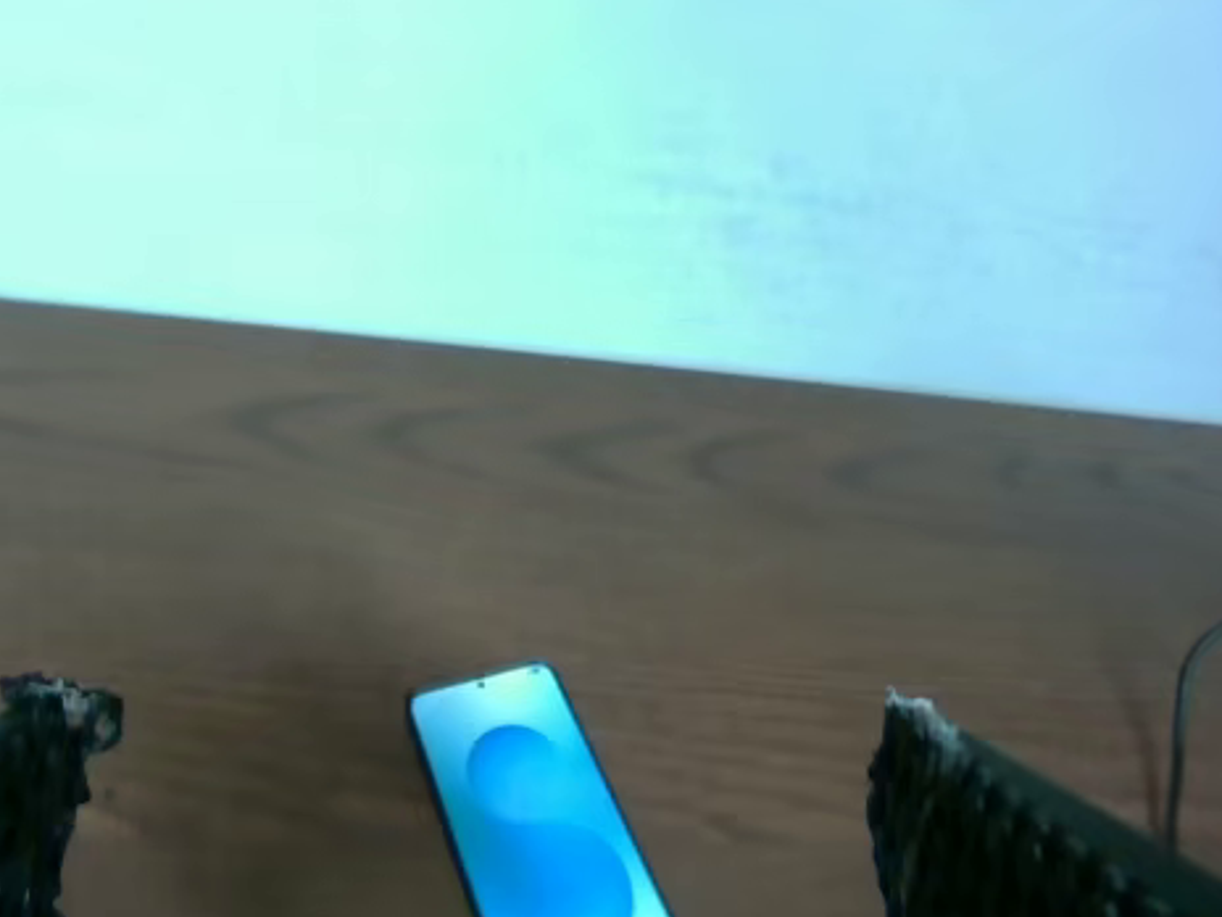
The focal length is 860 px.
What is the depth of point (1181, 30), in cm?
50.5
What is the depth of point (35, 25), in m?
0.46
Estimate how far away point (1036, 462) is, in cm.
63.6
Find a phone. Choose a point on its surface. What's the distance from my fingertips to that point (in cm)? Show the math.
Where the fingertips would meet: pixel (482, 759), depth ≈ 9.5 cm
Phone: pixel (546, 852), depth ≈ 35.5 cm
Ahead = object depth - fingertip depth = 35.5 - 9.5 = 26.0 cm
Right of the fingertips ≈ 2.4 cm
Down from the fingertips ≈ 13.1 cm
Distance = sqrt(ahead^2 + right^2 + down^2) = sqrt(26.0^2 + 2.4^2 + 13.1^2) = 29.2 cm
